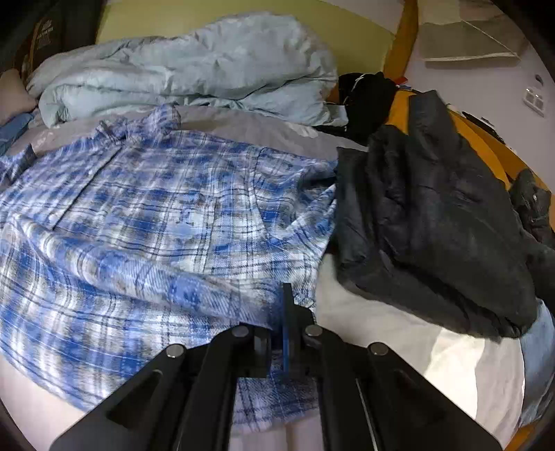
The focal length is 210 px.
measured depth of the point at (x=327, y=220): 0.19 metres
camera-to-point at (x=412, y=192) distance: 0.13 metres
more distant: the point at (x=361, y=255) or the point at (x=308, y=374): the point at (x=361, y=255)
the point at (x=366, y=194) z-depth: 0.15 metres
depth at the point at (x=328, y=324): 0.15 metres
Distance (the point at (x=361, y=255), the point at (x=366, y=194)): 0.05 metres
